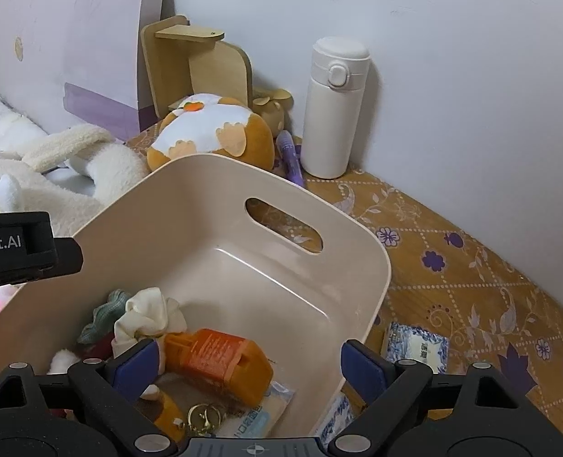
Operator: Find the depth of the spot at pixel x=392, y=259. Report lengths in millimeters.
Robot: 370 mm.
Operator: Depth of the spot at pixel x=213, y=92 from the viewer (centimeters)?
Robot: 49.1 cm.
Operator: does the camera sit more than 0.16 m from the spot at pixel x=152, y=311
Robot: Yes.
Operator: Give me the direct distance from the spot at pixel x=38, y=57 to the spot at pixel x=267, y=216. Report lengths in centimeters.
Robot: 91.6 cm.
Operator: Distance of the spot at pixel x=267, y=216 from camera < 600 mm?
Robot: Yes.
